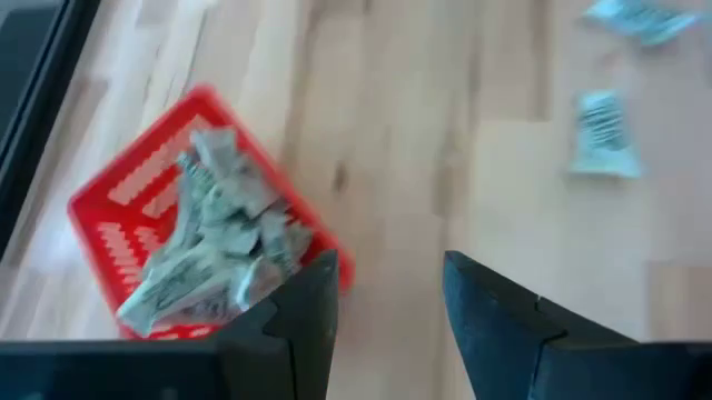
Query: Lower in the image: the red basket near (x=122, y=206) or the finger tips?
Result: the finger tips
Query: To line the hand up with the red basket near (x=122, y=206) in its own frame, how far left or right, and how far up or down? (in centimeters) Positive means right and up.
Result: (-16.4, -2.6)
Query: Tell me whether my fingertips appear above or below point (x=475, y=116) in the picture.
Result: below
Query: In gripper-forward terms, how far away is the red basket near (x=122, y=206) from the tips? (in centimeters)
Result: 12.0
